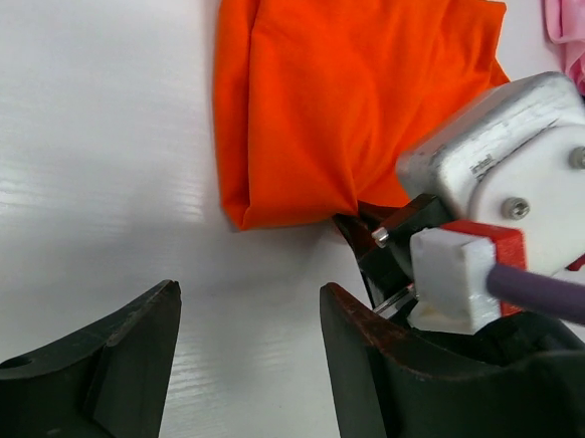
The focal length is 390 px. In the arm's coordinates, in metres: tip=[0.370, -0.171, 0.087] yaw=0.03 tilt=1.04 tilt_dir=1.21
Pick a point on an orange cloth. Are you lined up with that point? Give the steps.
Orange cloth: at (329, 83)
Going straight down, the gripper lands at: (180, 279)
Gap right in the image: about 0.071 m
Gap up in the image: about 0.108 m
Image right, in the arm's axes = (cos(yaw), sin(yaw)) = (cos(0.03), sin(0.03)) = (1.000, 0.030)
Image up, in the arm's axes = (-sin(yaw), cos(yaw)) = (-0.030, 1.000)
Move = gap right * image right + gap up * image up = 0.071 * (1.000, 0.030) + 0.108 * (-0.030, 1.000) = (0.068, 0.110) m
Target = tip + move = (0.370, -0.171) + (0.068, 0.110) = (0.438, -0.061) m
Distance to move = sqrt(0.068^2 + 0.110^2) = 0.129 m
Lined up (within 0.02 m)? 0.129 >= 0.02, so no
